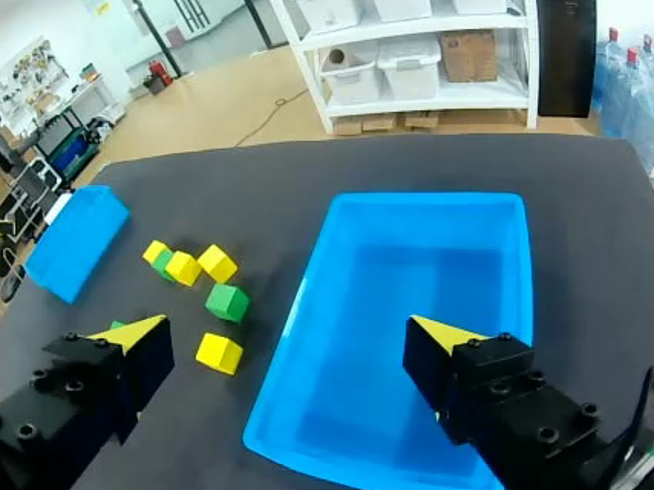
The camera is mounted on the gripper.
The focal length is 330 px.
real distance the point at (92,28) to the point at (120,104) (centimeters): 133.6
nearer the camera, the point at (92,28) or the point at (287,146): point at (287,146)
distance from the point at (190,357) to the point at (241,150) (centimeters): 36.7
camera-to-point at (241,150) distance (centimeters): 54.2
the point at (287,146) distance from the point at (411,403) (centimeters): 41.5
